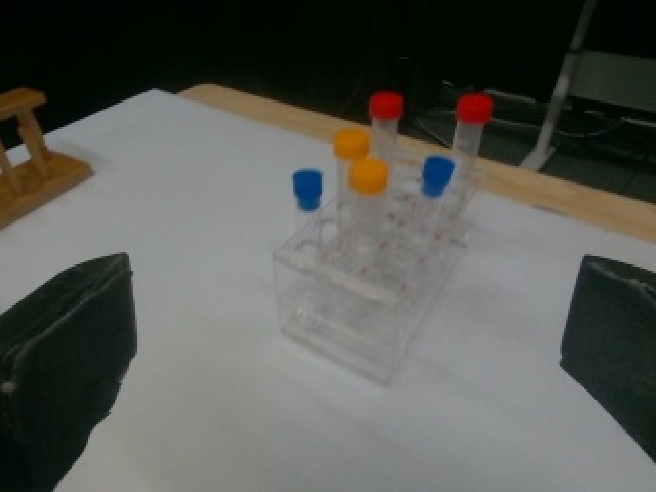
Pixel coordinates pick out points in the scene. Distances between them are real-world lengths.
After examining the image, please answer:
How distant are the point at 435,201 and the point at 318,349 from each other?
0.389 ft

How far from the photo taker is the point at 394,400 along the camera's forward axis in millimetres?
265

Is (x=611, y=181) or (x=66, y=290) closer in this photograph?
(x=66, y=290)

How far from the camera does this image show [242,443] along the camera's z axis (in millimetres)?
244

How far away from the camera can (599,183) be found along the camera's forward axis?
1575 mm

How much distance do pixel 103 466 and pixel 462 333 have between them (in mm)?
231

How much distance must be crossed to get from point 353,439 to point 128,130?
0.47 meters

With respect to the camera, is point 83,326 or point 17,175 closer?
point 83,326

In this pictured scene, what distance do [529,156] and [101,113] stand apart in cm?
148.9

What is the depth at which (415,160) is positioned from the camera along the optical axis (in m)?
0.33

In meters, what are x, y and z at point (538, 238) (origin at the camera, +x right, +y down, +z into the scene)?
(0.175, -0.006, 0.382)

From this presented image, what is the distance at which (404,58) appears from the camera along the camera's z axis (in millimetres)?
1660

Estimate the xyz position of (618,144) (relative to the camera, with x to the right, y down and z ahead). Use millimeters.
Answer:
(1114, -392, 1773)

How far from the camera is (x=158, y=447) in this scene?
0.24 metres

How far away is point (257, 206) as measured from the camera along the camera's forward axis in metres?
0.42

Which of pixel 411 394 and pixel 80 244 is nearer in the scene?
pixel 411 394

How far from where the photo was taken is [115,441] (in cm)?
24.3

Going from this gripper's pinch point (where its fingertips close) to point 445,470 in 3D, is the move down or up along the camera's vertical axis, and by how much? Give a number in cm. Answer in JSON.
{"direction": "down", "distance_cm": 11.0}

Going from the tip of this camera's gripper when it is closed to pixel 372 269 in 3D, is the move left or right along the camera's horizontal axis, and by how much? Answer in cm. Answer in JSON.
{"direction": "right", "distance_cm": 2.2}

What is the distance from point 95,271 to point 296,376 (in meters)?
0.22

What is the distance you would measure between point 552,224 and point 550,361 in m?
0.15

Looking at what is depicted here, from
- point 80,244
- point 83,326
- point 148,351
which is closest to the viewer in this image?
point 83,326

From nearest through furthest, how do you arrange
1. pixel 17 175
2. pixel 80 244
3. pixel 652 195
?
pixel 80 244 → pixel 17 175 → pixel 652 195

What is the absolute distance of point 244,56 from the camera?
1.62 metres

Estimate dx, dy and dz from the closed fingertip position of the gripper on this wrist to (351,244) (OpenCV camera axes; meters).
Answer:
(0.011, -0.007, 0.154)

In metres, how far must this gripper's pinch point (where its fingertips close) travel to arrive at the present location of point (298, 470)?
0.17

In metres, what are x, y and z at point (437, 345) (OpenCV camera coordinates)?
(0.071, 0.065, 0.296)
